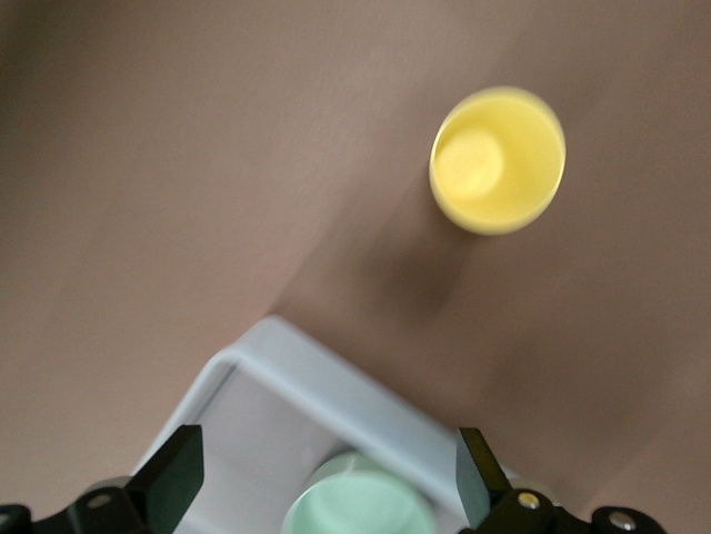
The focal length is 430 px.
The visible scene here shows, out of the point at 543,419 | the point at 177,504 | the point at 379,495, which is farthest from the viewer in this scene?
the point at 379,495

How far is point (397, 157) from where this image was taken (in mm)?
325

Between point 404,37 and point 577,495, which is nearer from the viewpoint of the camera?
point 404,37

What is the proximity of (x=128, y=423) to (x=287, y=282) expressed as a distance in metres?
0.20

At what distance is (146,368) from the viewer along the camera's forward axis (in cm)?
37.2

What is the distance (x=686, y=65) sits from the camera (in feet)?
1.00

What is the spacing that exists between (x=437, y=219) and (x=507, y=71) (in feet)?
0.38

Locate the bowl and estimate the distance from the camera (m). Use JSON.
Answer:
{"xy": [361, 506], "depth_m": 0.399}

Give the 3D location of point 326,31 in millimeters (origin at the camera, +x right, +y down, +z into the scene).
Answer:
(-24, -172, 307)

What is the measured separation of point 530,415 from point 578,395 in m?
0.04

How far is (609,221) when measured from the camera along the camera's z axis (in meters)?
0.33

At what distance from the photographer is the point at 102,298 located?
0.36 m

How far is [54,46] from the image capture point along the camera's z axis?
0.32m

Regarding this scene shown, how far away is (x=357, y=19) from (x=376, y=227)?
14.9cm

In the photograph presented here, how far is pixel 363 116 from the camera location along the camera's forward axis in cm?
31.9

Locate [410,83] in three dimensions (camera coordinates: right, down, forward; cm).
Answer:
(3.8, -13.7, 31.3)

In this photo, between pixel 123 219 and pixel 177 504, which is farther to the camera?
pixel 123 219

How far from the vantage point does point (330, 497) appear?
1.301 ft
